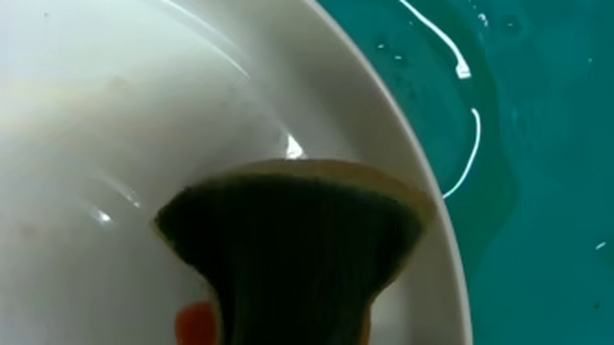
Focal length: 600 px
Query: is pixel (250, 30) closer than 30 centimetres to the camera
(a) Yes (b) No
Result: a
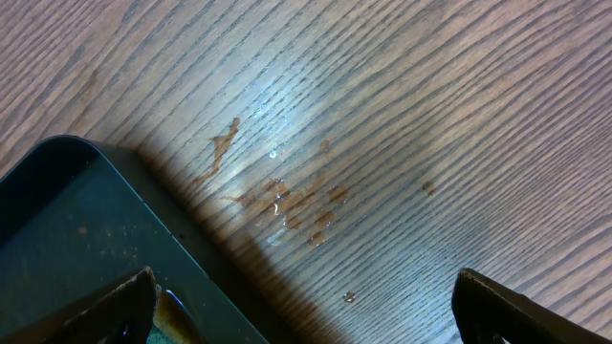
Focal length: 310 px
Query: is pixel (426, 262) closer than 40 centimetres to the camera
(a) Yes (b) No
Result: a
